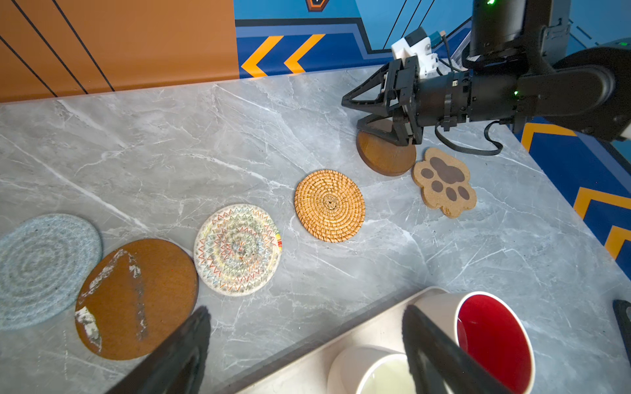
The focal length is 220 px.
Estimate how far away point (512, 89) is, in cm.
22.8
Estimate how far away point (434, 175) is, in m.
0.387
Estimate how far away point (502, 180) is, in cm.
42.5
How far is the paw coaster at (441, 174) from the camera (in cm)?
36.2
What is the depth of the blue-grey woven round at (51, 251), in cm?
22.2
